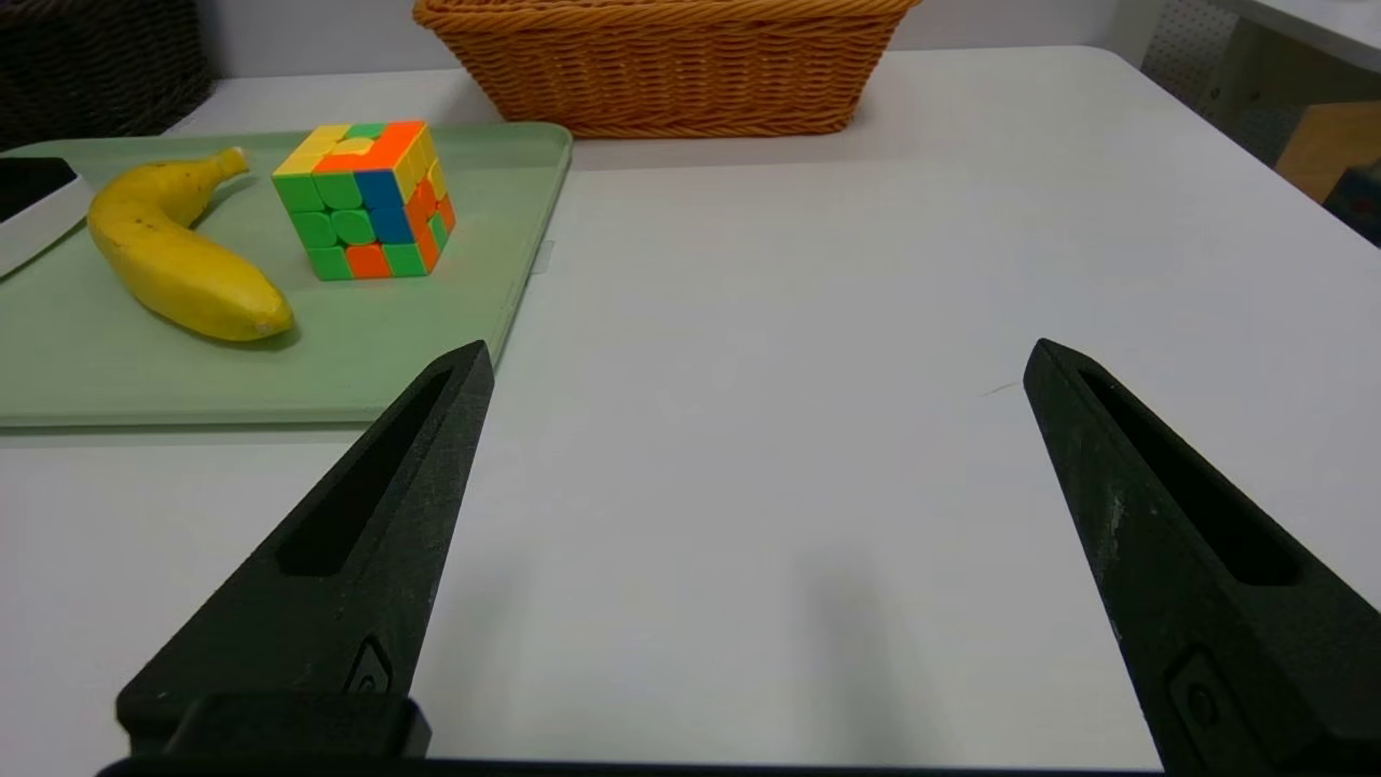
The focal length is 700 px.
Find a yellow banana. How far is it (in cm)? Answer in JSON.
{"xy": [173, 263], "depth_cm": 29.2}
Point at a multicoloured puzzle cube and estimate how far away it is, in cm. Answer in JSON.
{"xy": [364, 199], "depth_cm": 30.8}
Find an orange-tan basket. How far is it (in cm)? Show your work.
Location: (668, 66)
Opposite edges: (467, 69), (874, 69)
Size in pixels = 874 - 467 = 407 px
Actual size ≈ 24.3 cm
Distance from the camera = focal length × actual size / size in pixels = 700 × 24.3 / 407 = 41.8 cm
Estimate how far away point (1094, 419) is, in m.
0.096
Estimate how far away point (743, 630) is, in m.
0.196
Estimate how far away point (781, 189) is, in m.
0.395
